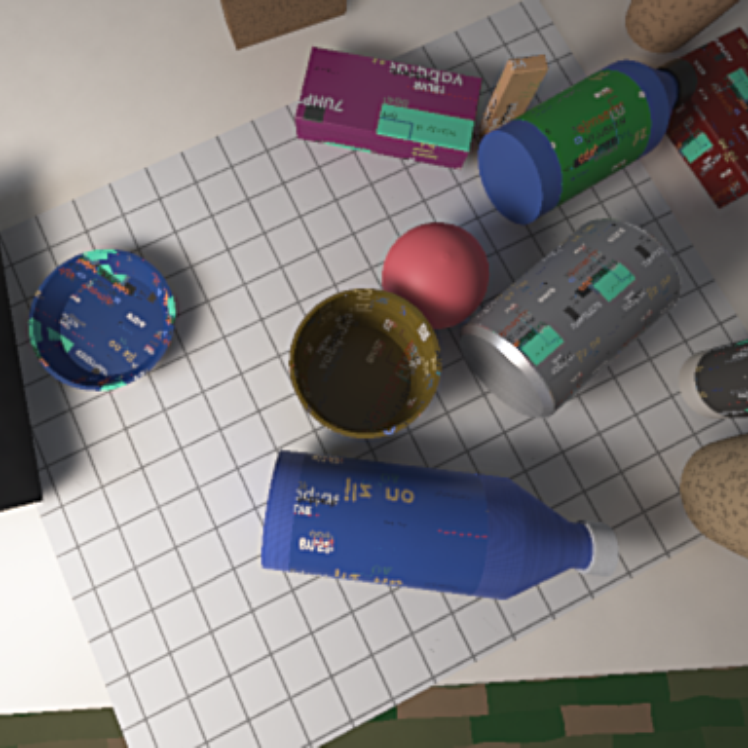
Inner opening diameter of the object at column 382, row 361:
3.1 in
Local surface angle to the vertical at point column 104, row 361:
90 deg
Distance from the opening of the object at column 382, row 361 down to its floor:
2.4 in
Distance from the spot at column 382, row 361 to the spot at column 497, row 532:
5.1 in
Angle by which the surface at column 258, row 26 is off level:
90 deg
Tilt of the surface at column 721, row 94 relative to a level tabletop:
0 deg
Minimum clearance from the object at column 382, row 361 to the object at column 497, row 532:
0.5 in
